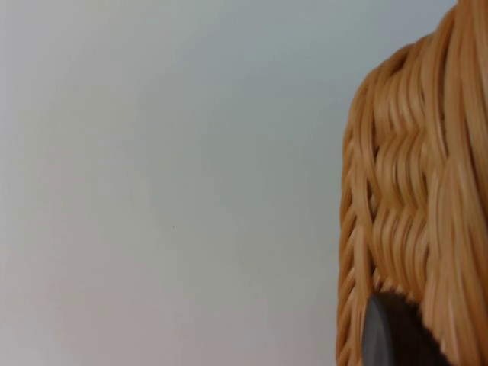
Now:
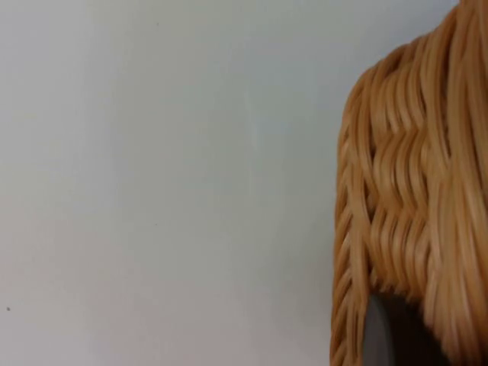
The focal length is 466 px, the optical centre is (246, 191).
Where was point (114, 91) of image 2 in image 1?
[142, 268]
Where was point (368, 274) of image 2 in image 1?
moved
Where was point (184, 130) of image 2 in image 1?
[189, 294]
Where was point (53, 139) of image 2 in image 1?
[97, 303]
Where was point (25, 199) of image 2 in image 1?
[73, 346]
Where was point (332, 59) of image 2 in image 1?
[297, 243]
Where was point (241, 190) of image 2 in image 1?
[229, 341]
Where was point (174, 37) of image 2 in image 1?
[186, 231]
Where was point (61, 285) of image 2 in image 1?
out of view
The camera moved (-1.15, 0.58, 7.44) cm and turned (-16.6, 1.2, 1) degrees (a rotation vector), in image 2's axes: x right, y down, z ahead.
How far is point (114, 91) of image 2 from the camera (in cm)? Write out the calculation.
Same point in image 1: (142, 268)
Lens distortion: small
Corrected for the turn = (142, 268) rotated by (16.6, -1.2, -1) degrees = (132, 134)
Disparity in y = 134 − 91 = 43 px
Pixels from centre = 134 − 191 = -57 px
Depth = (focal length × move down − pixels from centre × move ahead) / disparity = (466 × 0.58 − (-57) × 7.44) / 43 = (270.28 − (-424.08)) / 43 = 694.36 / 43 = 16.1 cm
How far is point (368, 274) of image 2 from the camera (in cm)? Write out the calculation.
Same point in image 1: it moved, so can't triangulate
Estimated depth ≈ 12.6 cm
